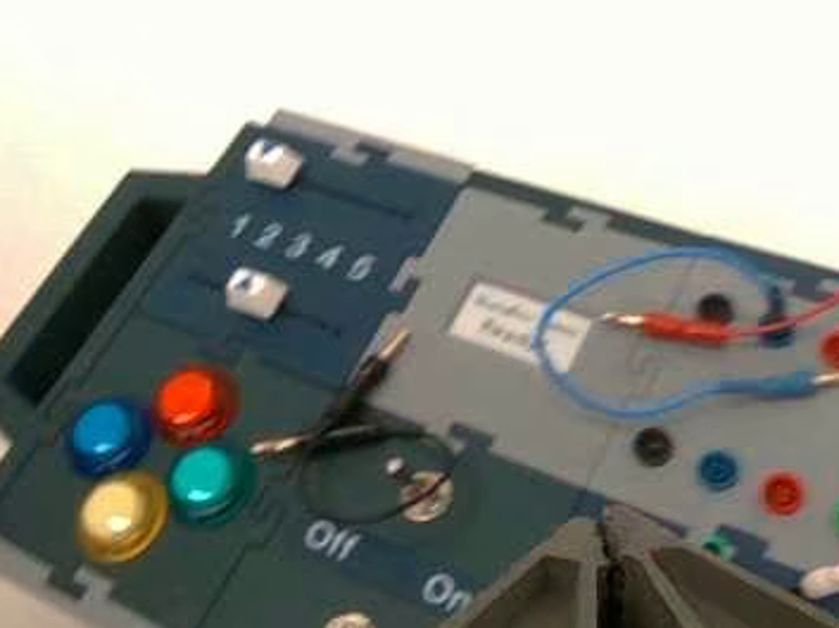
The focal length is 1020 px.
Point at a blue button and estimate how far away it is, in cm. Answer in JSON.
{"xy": [110, 429], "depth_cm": 36.6}
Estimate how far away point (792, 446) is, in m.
0.33
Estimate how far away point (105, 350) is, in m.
0.39
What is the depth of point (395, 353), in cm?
37.2
